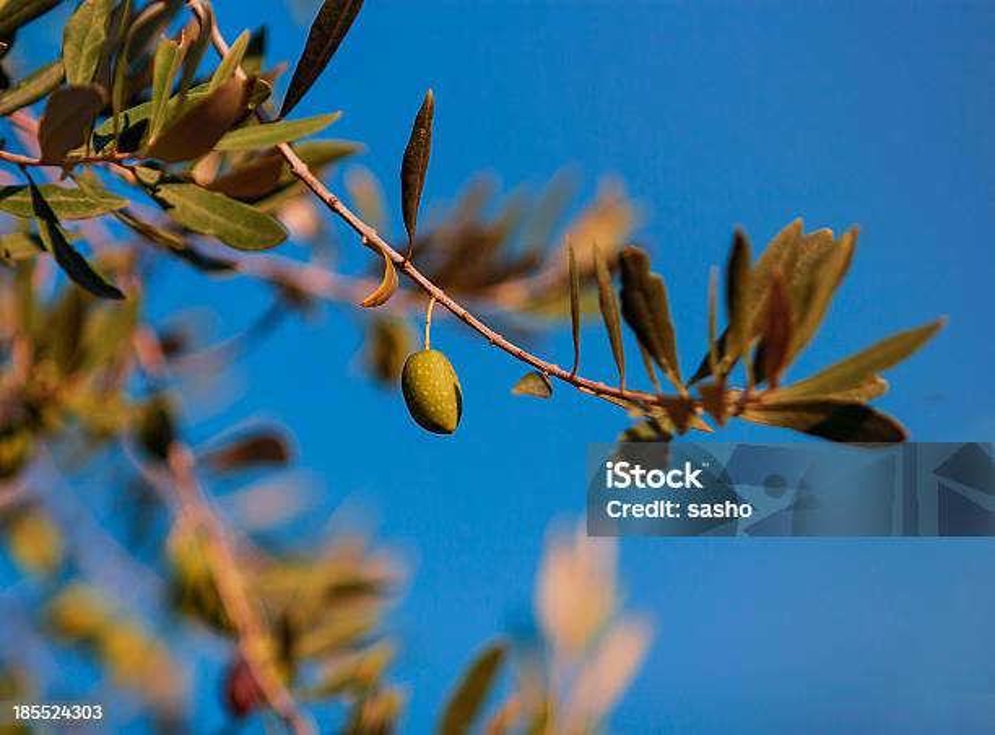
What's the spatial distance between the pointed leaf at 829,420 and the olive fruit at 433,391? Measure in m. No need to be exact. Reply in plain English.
The distance from the pointed leaf at 829,420 to the olive fruit at 433,391 is 0.11 metres.
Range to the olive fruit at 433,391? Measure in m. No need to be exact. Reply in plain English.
The distance from the camera to the olive fruit at 433,391 is 0.45 metres.
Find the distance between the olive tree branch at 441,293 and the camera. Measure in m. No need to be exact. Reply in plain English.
The picture puts the olive tree branch at 441,293 at a depth of 0.43 metres.
